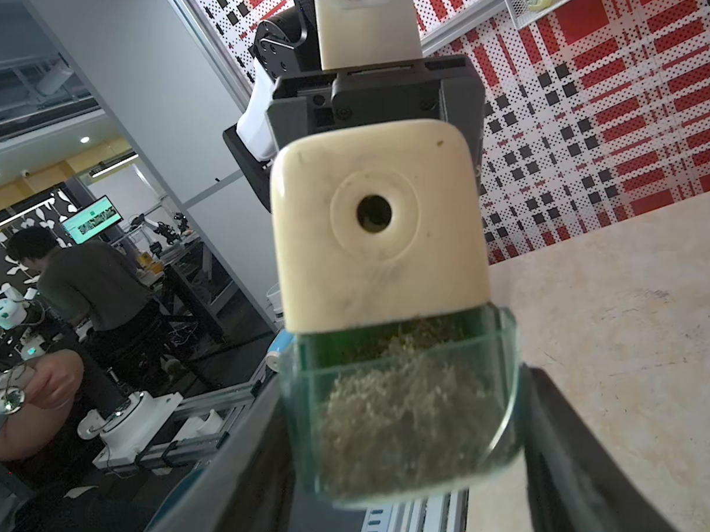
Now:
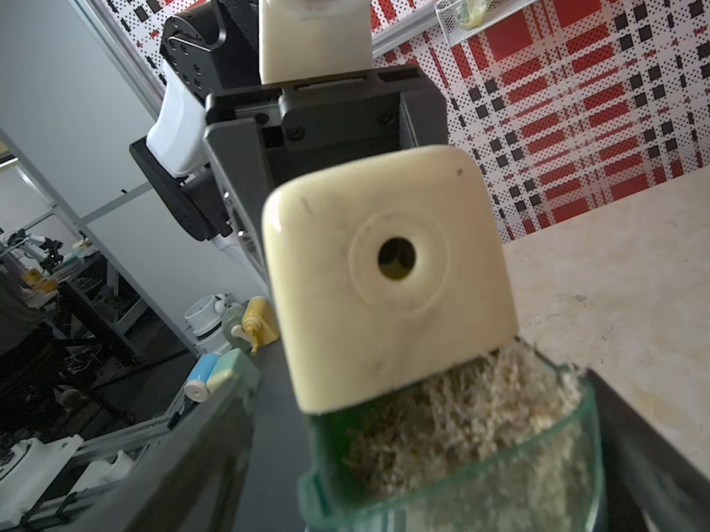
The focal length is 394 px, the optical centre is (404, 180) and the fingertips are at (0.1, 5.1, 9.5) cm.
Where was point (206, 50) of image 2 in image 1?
[290, 48]
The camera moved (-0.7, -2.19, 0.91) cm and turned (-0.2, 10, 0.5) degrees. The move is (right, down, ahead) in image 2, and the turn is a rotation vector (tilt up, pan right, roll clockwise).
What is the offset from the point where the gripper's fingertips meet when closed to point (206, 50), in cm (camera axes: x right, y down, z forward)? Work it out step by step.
Same point in image 1: (290, 48)
Lens distortion: small, but non-square pixels can throw off triangulation
Depth ≈ 26.5 cm
Right of the camera ≈ -13.4 cm
Down from the camera ≈ -8.2 cm
From the fingertips = (right, down, depth) − fingertips = (-13.4, -8.2, 26.5) − (0.1, 5.1, 9.5) = (-13.5, -13.3, 17.0) cm
If I closed now, would that point be between the fingertips? no
